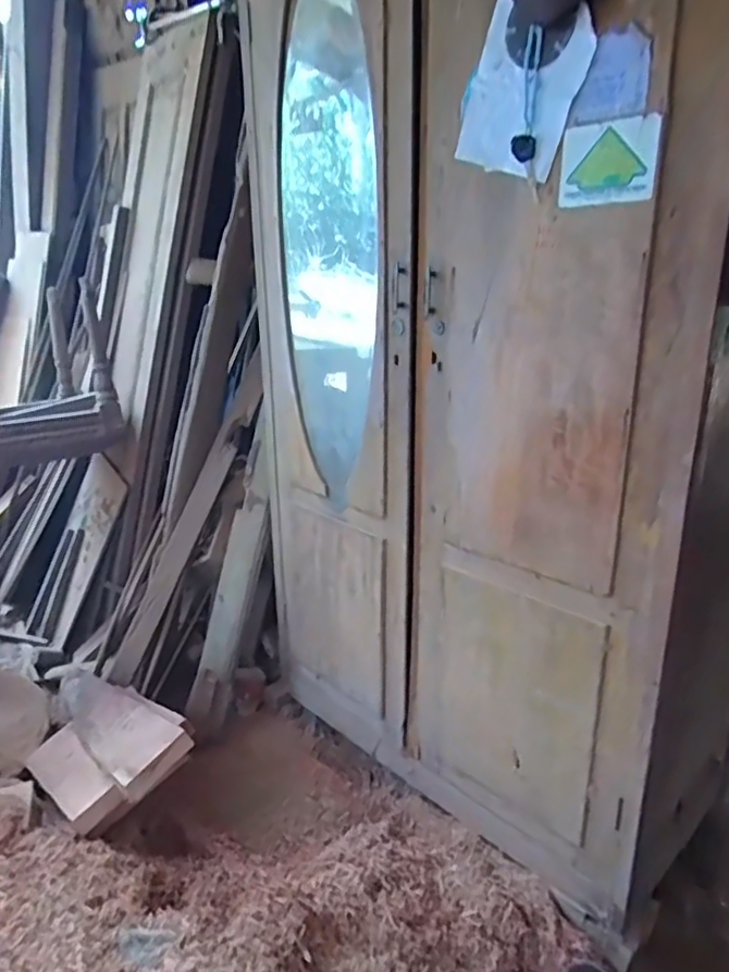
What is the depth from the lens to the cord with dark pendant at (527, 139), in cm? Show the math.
Edges: (538, 25), (533, 199)
Physical size parallel to the image plane ≈ 24.0 cm
Apparent size = √((538 - 533)² + (199 - 25)²) = 174 px
Focal length ≈ 640 px
Distance from the camera = focal length · physical size / apparent size = 640 · 24.0 / 174 = 88.3 cm
